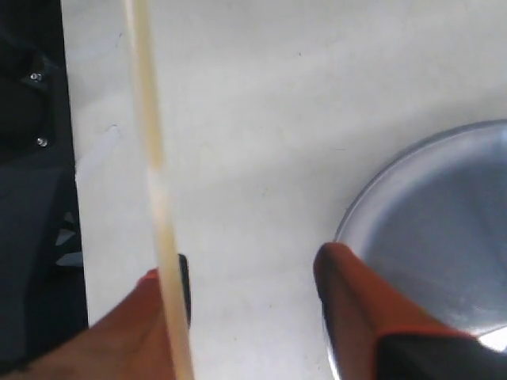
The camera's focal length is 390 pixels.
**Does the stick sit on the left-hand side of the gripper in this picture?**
Yep

